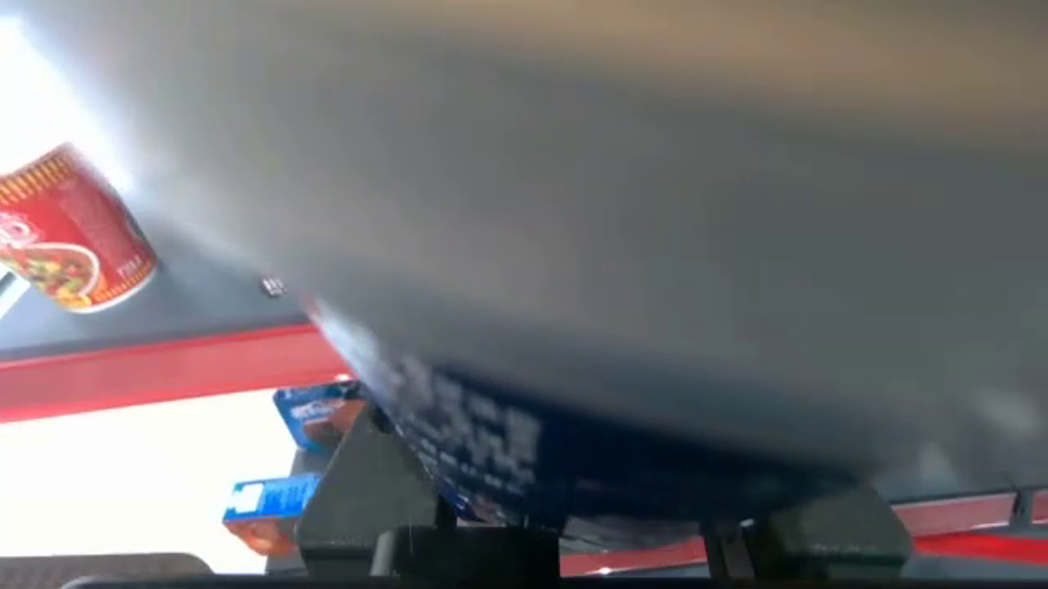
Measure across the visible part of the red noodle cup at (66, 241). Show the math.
Actual span ≈ 9.3 cm
Edge pixels: (19, 169), (110, 307)
Apparent span = √((110 − 19)² + (307 − 169)²) = 165 px
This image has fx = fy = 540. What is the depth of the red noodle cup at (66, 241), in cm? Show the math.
Depth = focal length × actual span ÷ apparent span = 540 × 9.3 ÷ 165 = 30.4 cm
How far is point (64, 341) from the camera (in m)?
0.325
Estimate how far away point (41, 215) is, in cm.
29.0
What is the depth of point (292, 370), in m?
0.332
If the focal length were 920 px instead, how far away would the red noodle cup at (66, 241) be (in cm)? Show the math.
Depth = focal length × actual span ÷ apparent span = 920 × 9.3 ÷ 165 = 51.9 cm
